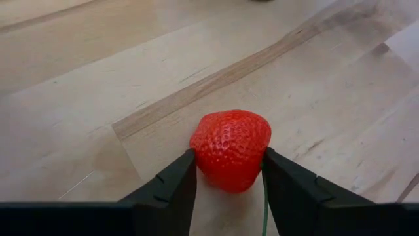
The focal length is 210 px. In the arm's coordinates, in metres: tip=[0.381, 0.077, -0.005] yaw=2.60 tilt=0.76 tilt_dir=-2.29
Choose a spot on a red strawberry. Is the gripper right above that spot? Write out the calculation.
Red strawberry: at (230, 150)
Going straight down, the gripper lands at: (231, 157)
Gap right in the picture ~ -0.003 m
Gap up in the picture ~ -0.001 m
Picture right, in the arm's axes = (cos(yaw), sin(yaw)) = (cos(2.60), sin(2.60)) = (-0.857, 0.516)
Picture up, in the arm's axes = (-sin(yaw), cos(yaw)) = (-0.516, -0.857)
Move = gap right * picture right + gap up * picture up = -0.003 * (-0.857, 0.516) + (-0.001) * (-0.516, -0.857) = (0.003, -0.001) m
New position = tip + move = (0.381, 0.077) + (0.003, -0.001) = (0.384, 0.076) m
Distance to move = sqrt(0.003**2 + (-0.001)**2) = 0.003 m
Lined up (within 0.02 m)? 0.003 < 0.02, so yes
